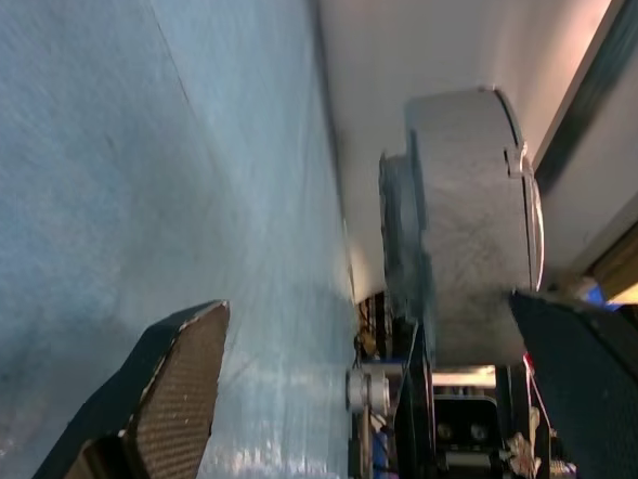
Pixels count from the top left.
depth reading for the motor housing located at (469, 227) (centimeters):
10.4
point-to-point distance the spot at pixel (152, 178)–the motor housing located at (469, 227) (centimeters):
10.4
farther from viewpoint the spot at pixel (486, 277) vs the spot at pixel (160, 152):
spot at pixel (160, 152)
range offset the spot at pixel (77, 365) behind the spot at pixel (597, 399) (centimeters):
3.4
